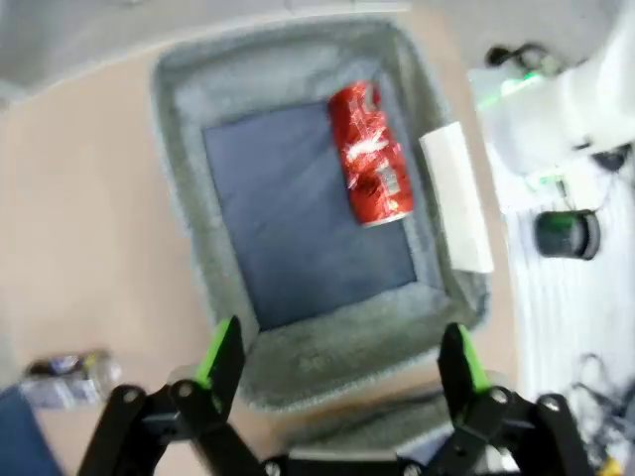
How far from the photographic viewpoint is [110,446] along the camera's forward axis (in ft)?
0.223

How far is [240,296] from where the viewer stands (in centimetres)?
31.9

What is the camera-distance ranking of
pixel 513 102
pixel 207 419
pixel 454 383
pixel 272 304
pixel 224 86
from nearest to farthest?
pixel 207 419, pixel 454 383, pixel 224 86, pixel 272 304, pixel 513 102

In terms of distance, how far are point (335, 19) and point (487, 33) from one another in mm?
1459

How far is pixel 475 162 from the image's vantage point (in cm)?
36.4

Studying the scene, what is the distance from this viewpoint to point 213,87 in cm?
28.7

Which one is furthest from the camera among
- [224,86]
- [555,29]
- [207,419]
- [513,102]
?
[555,29]

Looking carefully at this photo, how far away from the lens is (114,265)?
0.321 m

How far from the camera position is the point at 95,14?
1.103 metres

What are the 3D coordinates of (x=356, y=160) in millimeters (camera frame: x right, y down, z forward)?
(33, -71, 300)

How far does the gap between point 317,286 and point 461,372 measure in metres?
0.233

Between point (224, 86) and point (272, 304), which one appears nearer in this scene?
point (224, 86)

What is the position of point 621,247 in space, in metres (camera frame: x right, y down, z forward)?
(0.659, 0.009, 0.579)

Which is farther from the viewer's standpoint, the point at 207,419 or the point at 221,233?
the point at 221,233

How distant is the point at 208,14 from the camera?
116.9cm

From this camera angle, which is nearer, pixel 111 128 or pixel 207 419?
pixel 207 419

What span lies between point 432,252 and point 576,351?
49.5 cm

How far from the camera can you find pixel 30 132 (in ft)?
1.001

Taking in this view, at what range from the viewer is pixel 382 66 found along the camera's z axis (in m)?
0.323

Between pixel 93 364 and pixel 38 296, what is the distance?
0.110 m

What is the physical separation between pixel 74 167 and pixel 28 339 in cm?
20.6

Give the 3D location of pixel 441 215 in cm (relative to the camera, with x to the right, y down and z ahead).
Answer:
(11.1, -2.5, 31.2)

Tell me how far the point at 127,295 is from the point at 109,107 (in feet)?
0.650
